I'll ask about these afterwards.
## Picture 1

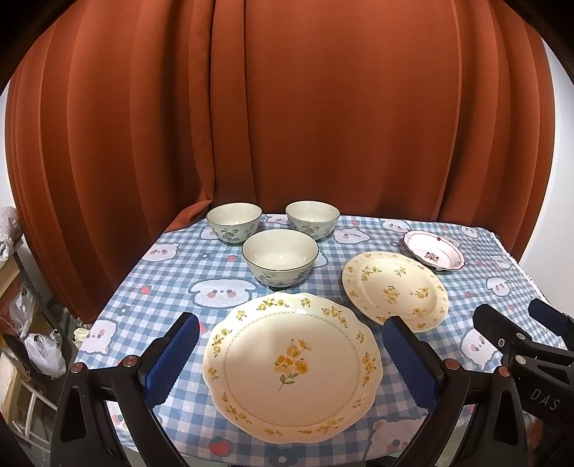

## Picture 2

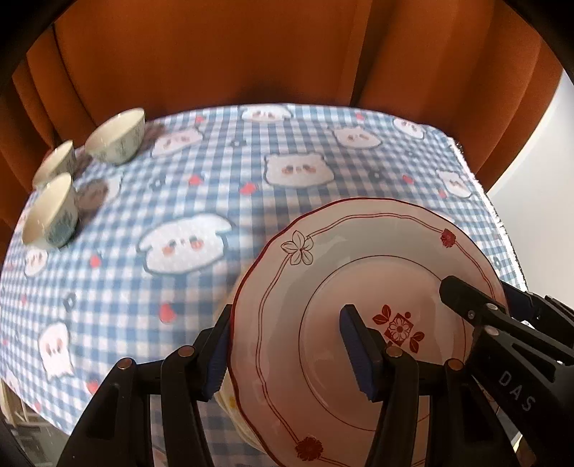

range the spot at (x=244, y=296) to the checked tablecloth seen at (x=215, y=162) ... 26.9 cm
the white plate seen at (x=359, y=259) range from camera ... 13.9 cm
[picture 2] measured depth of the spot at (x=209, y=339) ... 8.3 cm
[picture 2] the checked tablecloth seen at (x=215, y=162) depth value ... 30.6 cm
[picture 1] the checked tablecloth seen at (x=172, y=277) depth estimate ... 40.0 cm
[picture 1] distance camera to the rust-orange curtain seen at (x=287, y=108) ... 46.9 cm
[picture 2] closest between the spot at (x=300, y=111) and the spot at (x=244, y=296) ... The spot at (x=244, y=296)
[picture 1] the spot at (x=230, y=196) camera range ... 60.3 cm
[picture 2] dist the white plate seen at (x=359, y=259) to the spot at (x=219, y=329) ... 9.6 cm
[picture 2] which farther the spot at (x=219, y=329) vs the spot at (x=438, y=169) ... The spot at (x=438, y=169)
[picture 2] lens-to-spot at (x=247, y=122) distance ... 37.0 cm
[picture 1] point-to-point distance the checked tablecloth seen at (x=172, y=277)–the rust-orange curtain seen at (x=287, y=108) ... 47.5 cm
